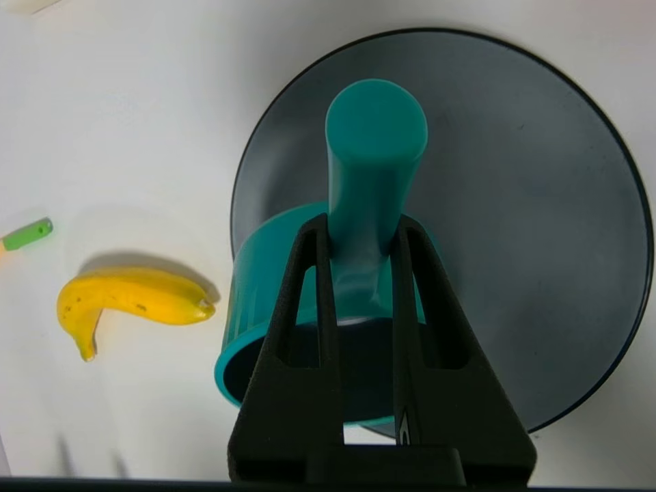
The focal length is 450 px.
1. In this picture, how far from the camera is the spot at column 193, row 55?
315 mm.
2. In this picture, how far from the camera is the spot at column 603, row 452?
235 mm.
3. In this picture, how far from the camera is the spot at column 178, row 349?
358 mm.
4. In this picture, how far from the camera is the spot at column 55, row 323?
435 mm.
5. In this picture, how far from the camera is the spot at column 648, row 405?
222 mm.
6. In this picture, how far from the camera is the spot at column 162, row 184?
340 mm.
